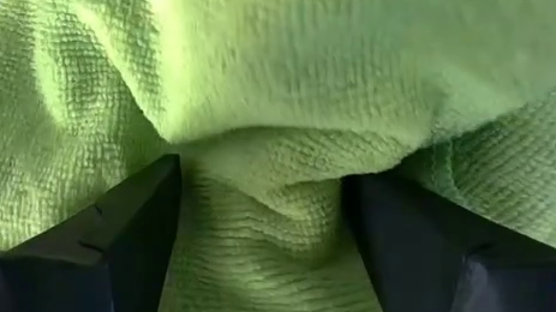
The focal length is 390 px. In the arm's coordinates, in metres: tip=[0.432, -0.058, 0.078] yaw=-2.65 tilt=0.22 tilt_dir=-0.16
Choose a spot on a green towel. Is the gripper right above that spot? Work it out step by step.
Green towel: at (303, 36)
Where the gripper would land: (267, 175)
Error right in the image ≈ 0.009 m
Error up in the image ≈ 0.040 m
Image right, in the arm's axes = (cos(yaw), sin(yaw)) = (cos(-2.65), sin(-2.65)) = (-0.882, -0.472)
Image up, in the arm's axes = (-sin(yaw), cos(yaw)) = (0.472, -0.882)
Move = error right · image right + error up · image up = 0.009 · (-0.882, -0.472) + 0.040 · (0.472, -0.882) = (0.011, -0.040) m
Goal = tip + move = (0.432, -0.058) + (0.011, -0.040) = (0.443, -0.098) m
Distance to move = √(0.011² + (-0.040)²) = 0.041 m
Lined up (within 0.02 m)? 0.041 ≥ 0.02, so no
